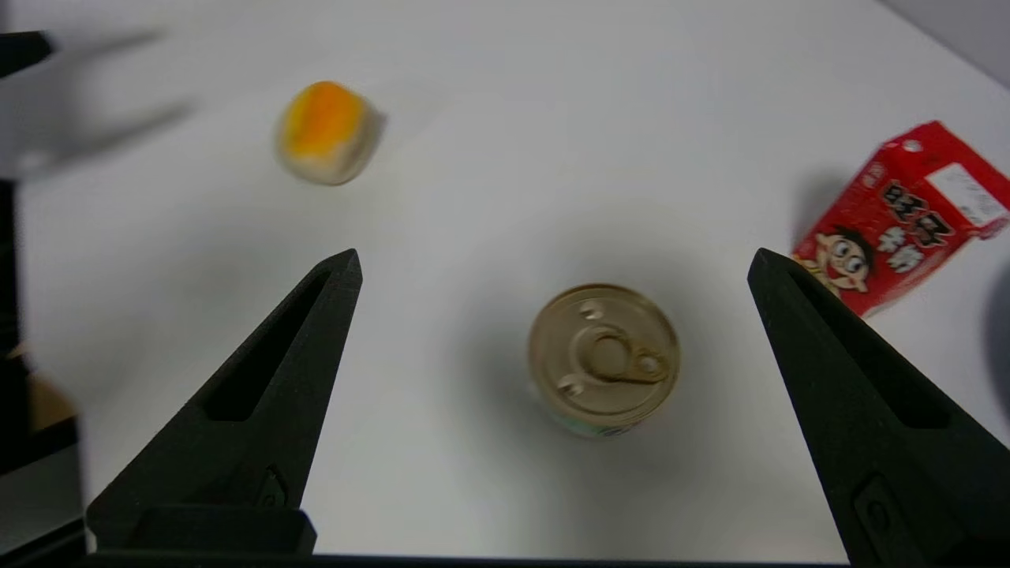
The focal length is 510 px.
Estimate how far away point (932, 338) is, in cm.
25.5
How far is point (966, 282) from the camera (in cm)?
26.9
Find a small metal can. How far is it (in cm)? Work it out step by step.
Pixel: (604, 348)
Opposite edges: (559, 295), (645, 417)
Apparent span = sqrt((645 - 559)^2 + (417 - 295)^2) = 149 px
Physical span: about 6.5 cm
Depth = focal length * physical span / apparent span = 510 * 6.5 / 149 = 22.2 cm
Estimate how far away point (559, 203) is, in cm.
30.6
